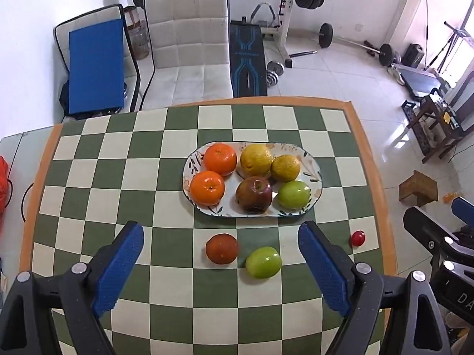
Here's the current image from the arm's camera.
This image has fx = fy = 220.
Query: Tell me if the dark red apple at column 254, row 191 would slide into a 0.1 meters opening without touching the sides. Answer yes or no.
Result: Yes.
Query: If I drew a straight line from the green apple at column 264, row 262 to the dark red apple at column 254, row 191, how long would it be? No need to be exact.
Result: Approximately 5 inches.
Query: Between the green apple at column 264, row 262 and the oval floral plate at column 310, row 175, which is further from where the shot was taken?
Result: The oval floral plate.
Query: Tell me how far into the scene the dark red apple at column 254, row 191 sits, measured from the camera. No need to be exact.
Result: Approximately 15 inches.
